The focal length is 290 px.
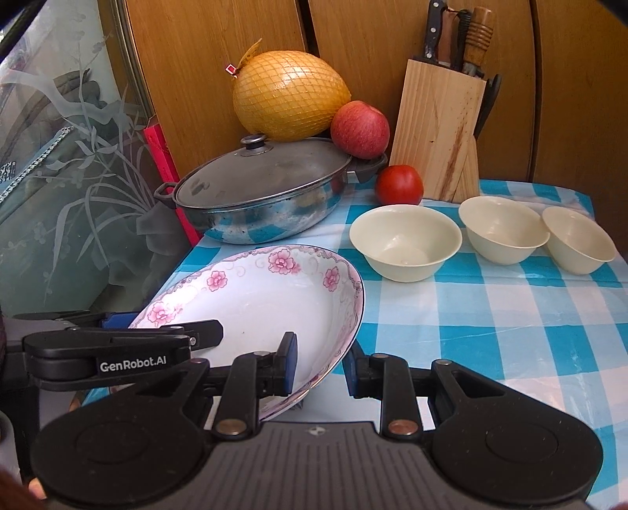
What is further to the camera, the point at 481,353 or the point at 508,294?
the point at 508,294

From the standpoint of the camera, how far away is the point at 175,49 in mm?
405

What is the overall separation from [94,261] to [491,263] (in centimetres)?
80.1

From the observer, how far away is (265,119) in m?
0.350

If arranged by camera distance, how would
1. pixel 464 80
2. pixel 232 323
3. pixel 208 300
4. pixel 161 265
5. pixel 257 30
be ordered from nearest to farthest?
pixel 232 323
pixel 208 300
pixel 464 80
pixel 257 30
pixel 161 265

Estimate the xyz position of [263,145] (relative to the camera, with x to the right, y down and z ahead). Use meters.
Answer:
(-0.076, -0.182, 0.388)

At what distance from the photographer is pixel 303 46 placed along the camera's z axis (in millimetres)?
382

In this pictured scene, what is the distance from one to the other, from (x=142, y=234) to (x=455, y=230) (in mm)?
767

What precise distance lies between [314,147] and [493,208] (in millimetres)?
254

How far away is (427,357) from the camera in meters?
0.224

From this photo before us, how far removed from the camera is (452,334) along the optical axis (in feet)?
0.772

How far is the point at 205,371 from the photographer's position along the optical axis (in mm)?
84

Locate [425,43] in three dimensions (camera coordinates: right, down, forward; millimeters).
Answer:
(151, -317, 292)

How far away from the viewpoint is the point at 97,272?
58.8cm

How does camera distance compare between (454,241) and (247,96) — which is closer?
(454,241)

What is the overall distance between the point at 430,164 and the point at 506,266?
0.623 feet

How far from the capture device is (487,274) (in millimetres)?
283

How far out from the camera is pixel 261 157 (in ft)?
1.196

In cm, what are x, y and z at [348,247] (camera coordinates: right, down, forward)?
(3.9, -3.1, 35.6)

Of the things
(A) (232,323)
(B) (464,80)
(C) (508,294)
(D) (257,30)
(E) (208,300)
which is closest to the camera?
(A) (232,323)

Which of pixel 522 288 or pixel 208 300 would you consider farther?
pixel 522 288

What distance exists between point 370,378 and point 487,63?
0.498 m

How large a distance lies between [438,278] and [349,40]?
0.382 m
